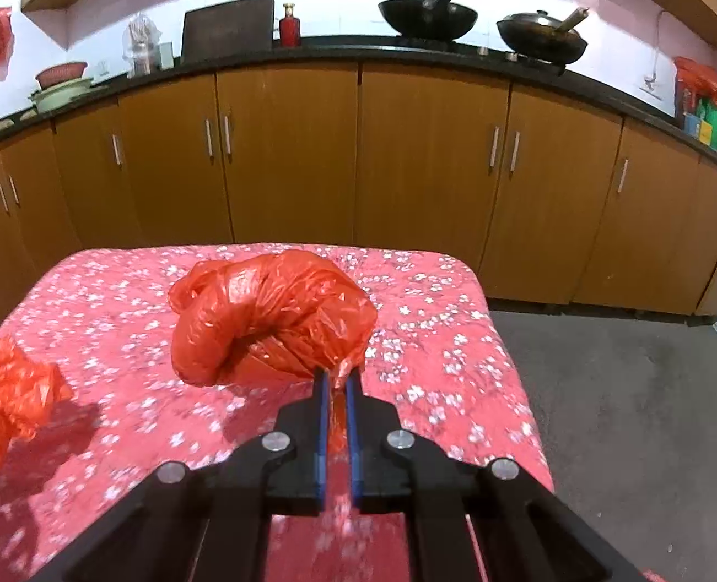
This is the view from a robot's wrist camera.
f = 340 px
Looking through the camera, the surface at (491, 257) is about 37.8in away.
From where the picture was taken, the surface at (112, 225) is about 39.3in away.
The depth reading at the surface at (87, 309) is 10.7in.
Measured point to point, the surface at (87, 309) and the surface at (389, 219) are 30.7in apart.
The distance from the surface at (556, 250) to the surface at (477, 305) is 31.6in.
